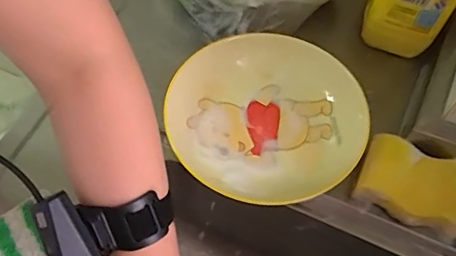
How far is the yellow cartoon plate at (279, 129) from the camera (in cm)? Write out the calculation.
Endpoints: (162, 119), (370, 119)
Real span ≈ 21.7 cm
Span in pixels = 370 - 162 = 208 px
Focal length ≈ 490 px
Distance = focal length * real span / span in pixels = 490 * 21.7 / 208 = 51.1 cm
